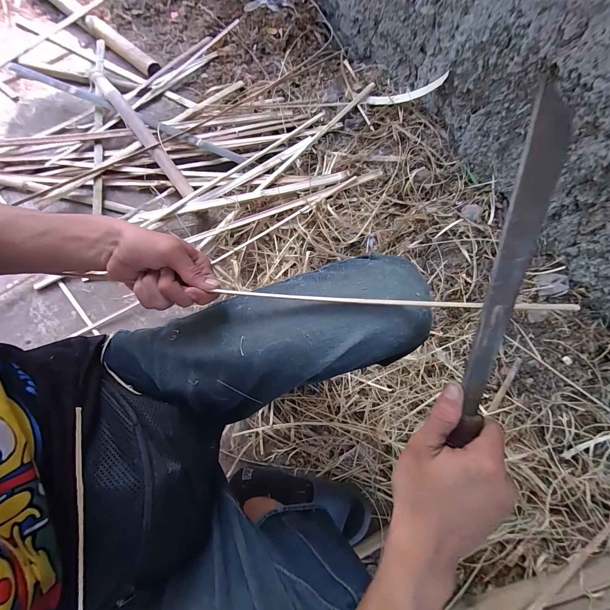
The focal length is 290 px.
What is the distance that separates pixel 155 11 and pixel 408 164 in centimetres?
130.8

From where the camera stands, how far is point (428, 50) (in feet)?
2.802

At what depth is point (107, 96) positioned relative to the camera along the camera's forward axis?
3.228 ft

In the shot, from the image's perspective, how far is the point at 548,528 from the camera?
25.95 inches

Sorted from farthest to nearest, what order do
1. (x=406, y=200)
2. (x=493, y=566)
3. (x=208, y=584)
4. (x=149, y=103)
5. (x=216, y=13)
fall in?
(x=216, y=13) → (x=149, y=103) → (x=406, y=200) → (x=493, y=566) → (x=208, y=584)

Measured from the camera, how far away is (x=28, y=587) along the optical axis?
0.714ft

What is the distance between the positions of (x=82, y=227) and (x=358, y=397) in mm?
640

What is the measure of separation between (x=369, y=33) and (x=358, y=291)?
120.4 centimetres

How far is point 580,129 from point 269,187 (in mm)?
756

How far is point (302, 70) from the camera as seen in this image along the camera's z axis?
1.073 m

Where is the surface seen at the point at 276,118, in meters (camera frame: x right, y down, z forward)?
(-0.097, -0.632, 0.996)

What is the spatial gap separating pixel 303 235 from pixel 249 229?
0.176 metres

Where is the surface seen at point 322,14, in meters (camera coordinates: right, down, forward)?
(0.070, -1.174, 1.190)

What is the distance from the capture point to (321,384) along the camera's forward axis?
0.762 m

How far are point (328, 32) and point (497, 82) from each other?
783 millimetres

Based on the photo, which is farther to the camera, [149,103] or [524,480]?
[149,103]

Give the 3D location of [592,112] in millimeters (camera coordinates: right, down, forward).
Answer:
(589, -393, 602)

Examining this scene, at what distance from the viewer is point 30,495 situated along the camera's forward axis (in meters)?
0.253

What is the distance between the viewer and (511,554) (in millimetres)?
653

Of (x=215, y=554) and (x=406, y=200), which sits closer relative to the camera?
(x=215, y=554)

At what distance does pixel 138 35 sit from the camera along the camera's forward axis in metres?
1.217

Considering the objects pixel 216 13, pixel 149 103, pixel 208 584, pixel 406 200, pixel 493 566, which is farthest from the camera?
pixel 216 13

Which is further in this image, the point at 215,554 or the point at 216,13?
the point at 216,13
